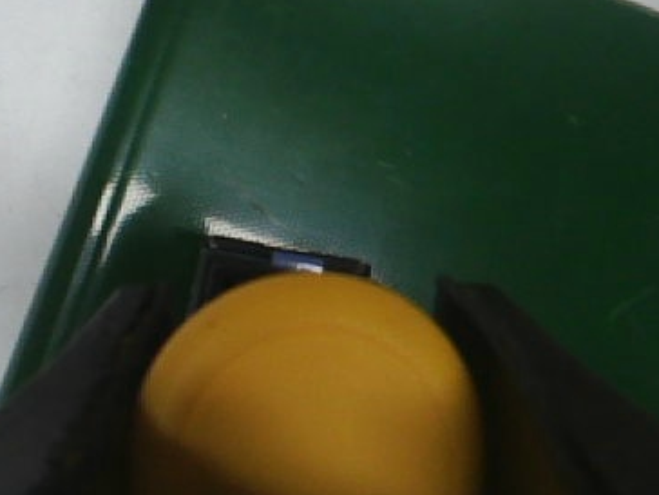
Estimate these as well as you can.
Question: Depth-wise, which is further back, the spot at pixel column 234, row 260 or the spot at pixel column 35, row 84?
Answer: The spot at pixel column 35, row 84.

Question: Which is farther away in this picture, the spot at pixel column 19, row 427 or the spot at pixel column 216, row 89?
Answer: The spot at pixel column 216, row 89.

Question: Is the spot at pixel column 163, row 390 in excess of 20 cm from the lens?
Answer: Nope.

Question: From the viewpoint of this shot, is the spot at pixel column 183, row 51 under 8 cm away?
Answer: Nope.

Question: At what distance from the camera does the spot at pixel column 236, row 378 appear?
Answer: Roughly 9.9 cm.

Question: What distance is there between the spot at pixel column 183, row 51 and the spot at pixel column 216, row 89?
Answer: Roughly 1.0 cm.

